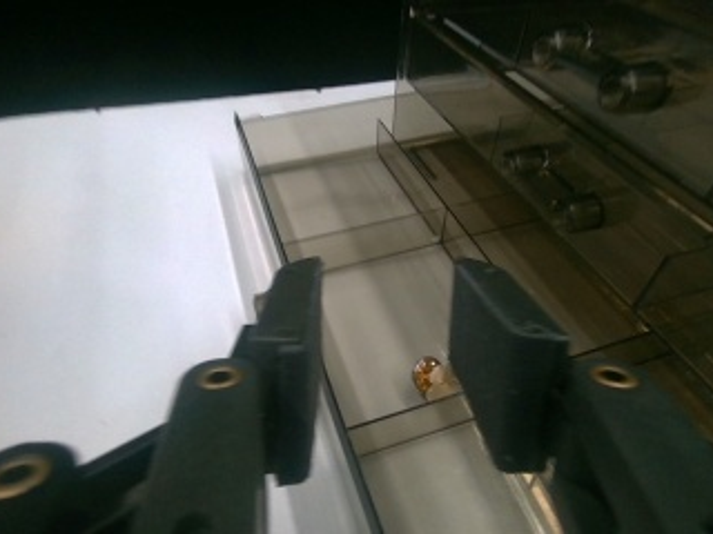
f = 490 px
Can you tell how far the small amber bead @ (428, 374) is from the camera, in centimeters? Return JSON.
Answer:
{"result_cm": 14.4}
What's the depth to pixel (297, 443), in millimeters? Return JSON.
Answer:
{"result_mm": 75}
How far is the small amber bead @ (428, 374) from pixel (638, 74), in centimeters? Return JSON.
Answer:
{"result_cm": 9.2}
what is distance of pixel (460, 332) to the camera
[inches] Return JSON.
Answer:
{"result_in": 3.8}
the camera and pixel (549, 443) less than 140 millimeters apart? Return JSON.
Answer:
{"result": true}
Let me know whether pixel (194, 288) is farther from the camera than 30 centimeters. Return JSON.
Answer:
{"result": false}
